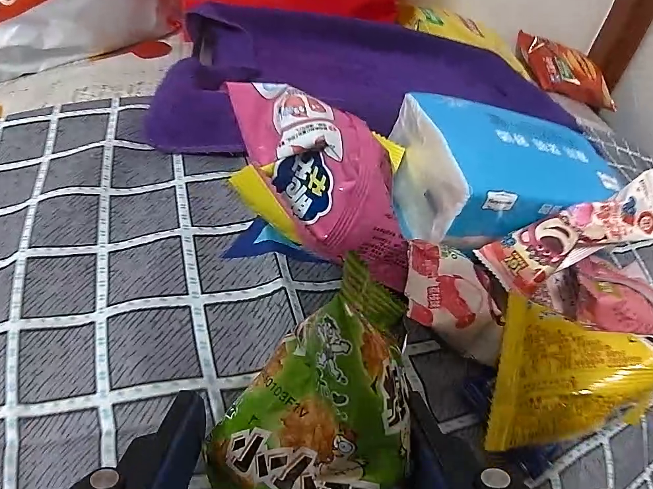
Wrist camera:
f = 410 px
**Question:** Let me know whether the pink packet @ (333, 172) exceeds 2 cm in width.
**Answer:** Yes.

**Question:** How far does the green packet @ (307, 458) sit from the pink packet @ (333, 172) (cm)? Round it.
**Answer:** It comes to 10 cm.

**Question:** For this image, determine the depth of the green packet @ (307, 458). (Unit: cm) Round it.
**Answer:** 9 cm.

